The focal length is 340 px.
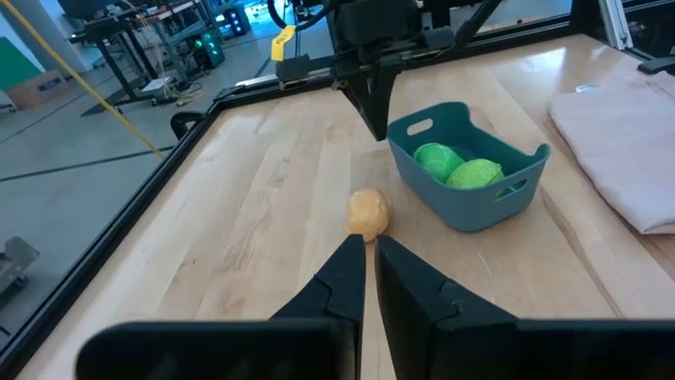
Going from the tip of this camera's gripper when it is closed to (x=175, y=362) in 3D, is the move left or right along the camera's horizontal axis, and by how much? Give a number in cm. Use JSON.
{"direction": "left", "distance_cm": 2.8}

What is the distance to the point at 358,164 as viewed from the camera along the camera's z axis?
449 mm

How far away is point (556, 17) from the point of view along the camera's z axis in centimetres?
65.9

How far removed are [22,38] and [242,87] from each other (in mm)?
6393

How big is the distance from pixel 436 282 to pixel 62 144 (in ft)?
15.61

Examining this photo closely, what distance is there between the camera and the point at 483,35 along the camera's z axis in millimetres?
673

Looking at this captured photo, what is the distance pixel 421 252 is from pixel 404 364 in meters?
0.24

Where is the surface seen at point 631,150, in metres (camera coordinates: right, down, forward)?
(0.283, -0.042, 0.329)

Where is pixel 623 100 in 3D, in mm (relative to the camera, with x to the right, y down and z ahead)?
(327, -107, 390)

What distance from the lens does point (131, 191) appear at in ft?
7.90

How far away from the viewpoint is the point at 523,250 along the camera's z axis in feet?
0.93

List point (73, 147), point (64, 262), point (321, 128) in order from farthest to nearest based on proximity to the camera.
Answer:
point (73, 147), point (64, 262), point (321, 128)

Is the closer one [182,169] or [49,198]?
[182,169]

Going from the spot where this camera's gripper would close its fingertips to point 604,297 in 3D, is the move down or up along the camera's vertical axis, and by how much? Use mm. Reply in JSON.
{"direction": "down", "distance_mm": 53}

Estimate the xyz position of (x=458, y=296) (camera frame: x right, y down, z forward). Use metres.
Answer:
(0.023, 0.020, 0.066)

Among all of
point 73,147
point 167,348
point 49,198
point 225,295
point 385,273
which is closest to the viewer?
point 167,348

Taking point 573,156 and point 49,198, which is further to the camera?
point 49,198

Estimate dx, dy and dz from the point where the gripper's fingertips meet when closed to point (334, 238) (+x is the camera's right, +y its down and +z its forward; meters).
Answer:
(-0.016, 0.027, 0.240)

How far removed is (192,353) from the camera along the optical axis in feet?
0.12

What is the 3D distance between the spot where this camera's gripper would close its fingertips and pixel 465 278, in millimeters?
195

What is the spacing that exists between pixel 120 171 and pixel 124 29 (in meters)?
1.75

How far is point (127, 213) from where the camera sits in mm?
466

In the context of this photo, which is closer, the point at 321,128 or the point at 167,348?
the point at 167,348

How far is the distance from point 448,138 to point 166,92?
3.97m

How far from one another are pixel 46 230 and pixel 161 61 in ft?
7.81

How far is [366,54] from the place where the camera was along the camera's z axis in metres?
0.32

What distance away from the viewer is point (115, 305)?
0.35 meters
